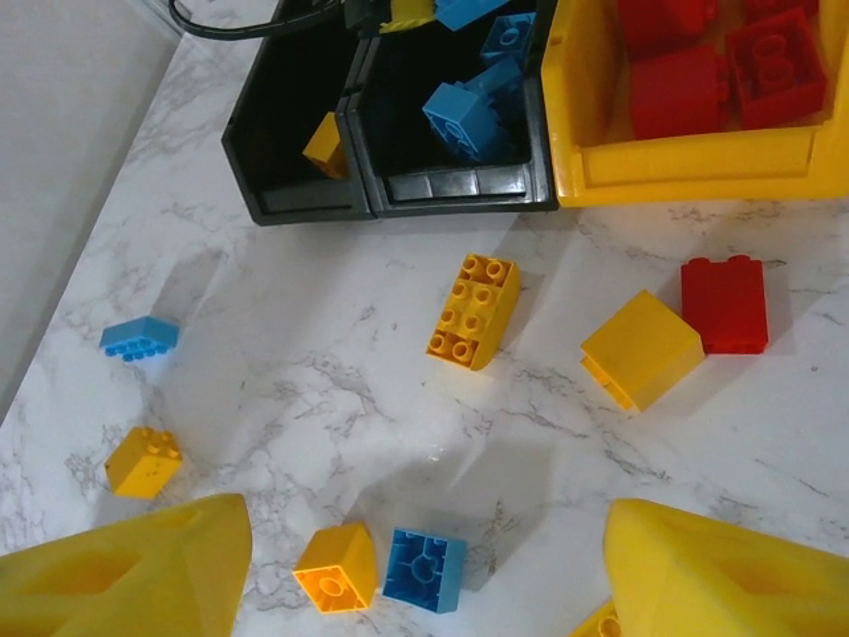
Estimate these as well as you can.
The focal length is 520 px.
(1) Does moving the red brick located at (724, 304) leftward, as the camera sees it, eat into the gap between it and the orange eight-stud brick located at (472, 309)?
Solution: yes
(2) Moving a pointer leftward across the image, is the orange eight-stud brick located at (472, 309) reached after the orange block located at (641, 348)?
Solution: yes
(3) In a left-right flipped copy of this image, is the red brick located at (724, 304) to the left or right of the gripper?
Solution: left
